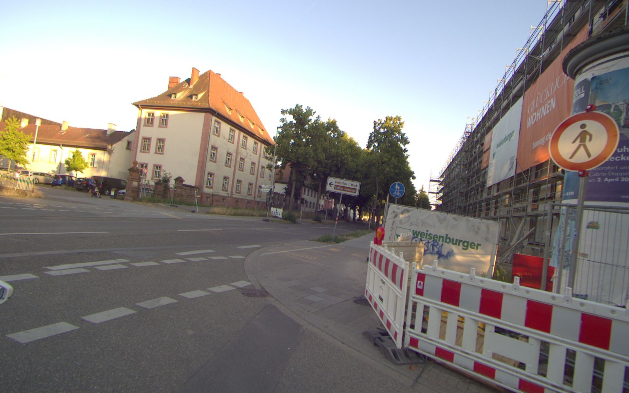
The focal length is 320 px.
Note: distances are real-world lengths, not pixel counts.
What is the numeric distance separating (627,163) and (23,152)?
57846mm

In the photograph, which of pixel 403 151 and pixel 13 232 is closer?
pixel 13 232

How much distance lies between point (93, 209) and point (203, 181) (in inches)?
932

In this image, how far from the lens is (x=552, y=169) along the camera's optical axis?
68.8 ft

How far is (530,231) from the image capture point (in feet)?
76.8

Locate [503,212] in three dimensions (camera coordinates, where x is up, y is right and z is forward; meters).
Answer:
(-0.62, 17.80, 30.73)

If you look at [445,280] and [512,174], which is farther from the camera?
[512,174]

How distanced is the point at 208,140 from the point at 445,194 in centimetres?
5409

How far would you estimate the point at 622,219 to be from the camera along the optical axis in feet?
12.8

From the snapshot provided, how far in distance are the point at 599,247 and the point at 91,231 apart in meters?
11.5

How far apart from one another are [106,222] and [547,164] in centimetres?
2578

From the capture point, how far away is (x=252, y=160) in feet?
170

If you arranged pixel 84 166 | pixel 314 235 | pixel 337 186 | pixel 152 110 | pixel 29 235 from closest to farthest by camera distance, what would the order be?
pixel 29 235 → pixel 337 186 → pixel 314 235 → pixel 84 166 → pixel 152 110

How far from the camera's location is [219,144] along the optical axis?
42.7 m

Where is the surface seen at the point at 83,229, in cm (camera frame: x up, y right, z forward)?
(-70, -708, 985)

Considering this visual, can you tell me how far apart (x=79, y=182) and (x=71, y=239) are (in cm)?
3577

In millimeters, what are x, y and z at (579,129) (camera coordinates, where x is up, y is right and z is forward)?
(748, 2689, 3298)

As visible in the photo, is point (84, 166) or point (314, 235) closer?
point (314, 235)

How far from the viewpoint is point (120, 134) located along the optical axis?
153 feet

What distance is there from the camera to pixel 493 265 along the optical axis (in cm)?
894

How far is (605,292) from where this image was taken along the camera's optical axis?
13.1ft

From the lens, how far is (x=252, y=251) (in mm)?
10222

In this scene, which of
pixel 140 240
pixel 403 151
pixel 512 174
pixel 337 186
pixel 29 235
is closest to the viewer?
pixel 29 235
